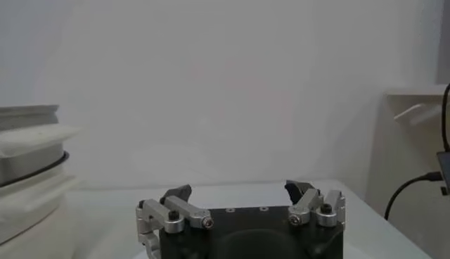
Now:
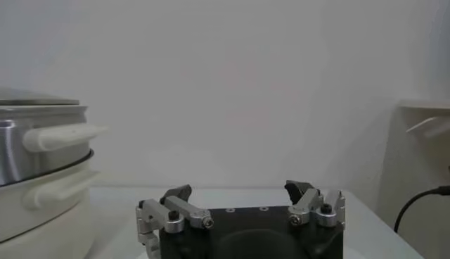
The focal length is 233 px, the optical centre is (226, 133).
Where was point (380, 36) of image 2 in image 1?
[366, 24]
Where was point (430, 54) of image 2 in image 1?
[414, 41]
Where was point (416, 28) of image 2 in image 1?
[400, 15]
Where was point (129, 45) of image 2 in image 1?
[105, 39]
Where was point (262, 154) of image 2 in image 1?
[251, 148]
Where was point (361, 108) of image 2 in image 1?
[349, 98]
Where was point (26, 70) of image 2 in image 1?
out of view
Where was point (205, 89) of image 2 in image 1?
[190, 84]
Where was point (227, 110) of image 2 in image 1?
[213, 104]
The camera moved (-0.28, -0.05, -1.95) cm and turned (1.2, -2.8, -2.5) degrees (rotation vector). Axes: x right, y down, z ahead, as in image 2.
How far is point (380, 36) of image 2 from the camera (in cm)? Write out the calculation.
Match in image 1: (366, 24)
Lens distortion: small
With the camera's turn undone = (366, 24) rotated by (-1.2, 2.8, 2.5) degrees = (385, 33)
Disparity in x = 385 − 380 = 5 px, too small to triangulate
Estimated depth ≈ 54.5 cm
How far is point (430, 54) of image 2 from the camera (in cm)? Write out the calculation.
Match in image 1: (414, 41)
Lens distortion: small
With the camera's turn undone = (414, 41) rotated by (-1.2, 2.8, 2.5) degrees = (436, 52)
Disparity in x = 436 − 430 = 6 px, too small to triangulate
Estimated depth ≈ 54.7 cm
